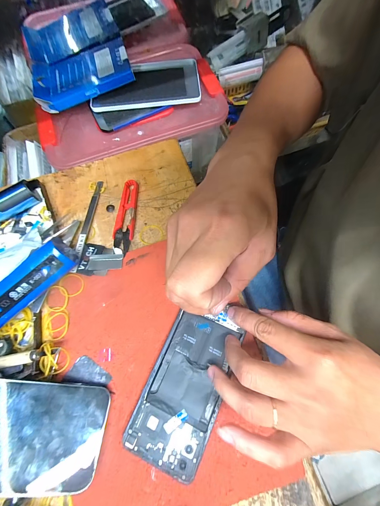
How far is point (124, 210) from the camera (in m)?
0.28
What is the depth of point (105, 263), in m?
0.26
